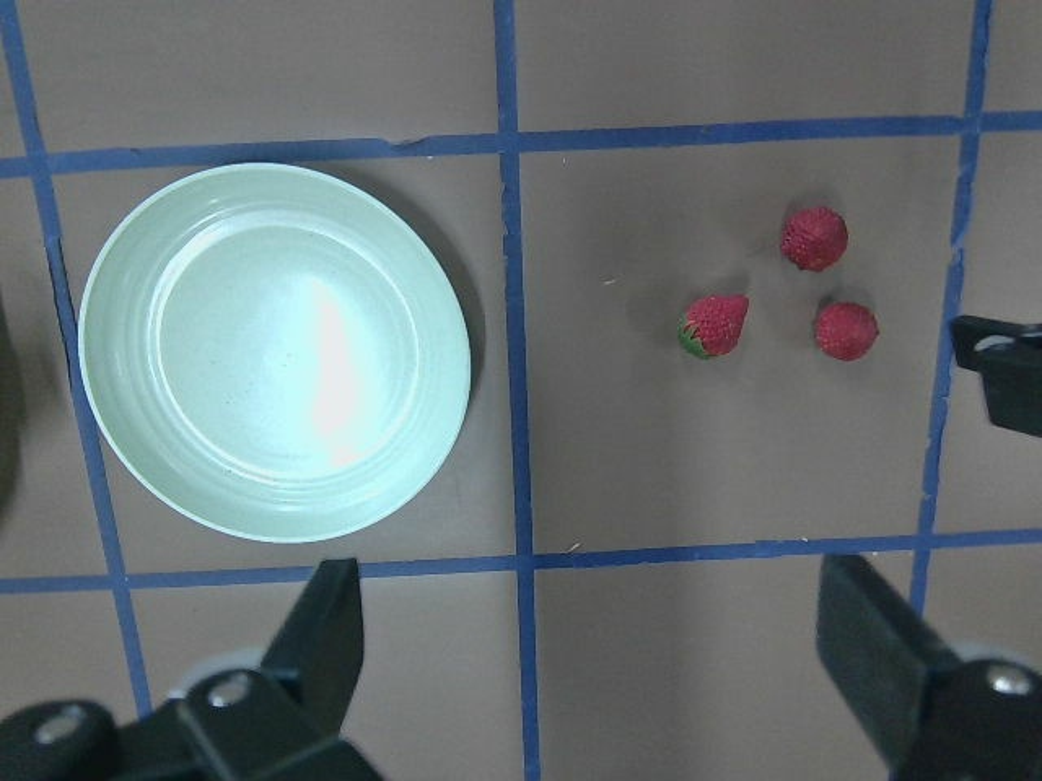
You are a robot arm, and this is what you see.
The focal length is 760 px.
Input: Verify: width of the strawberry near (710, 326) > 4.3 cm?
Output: No
